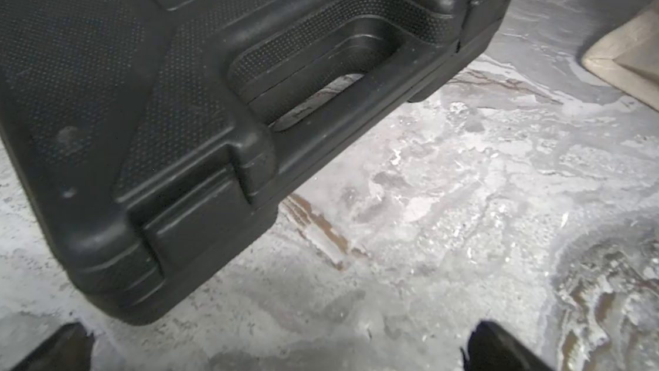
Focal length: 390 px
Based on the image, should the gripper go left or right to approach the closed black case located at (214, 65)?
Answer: left
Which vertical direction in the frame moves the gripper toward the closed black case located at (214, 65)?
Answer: up
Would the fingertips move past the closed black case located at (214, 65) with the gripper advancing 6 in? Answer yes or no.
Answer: yes
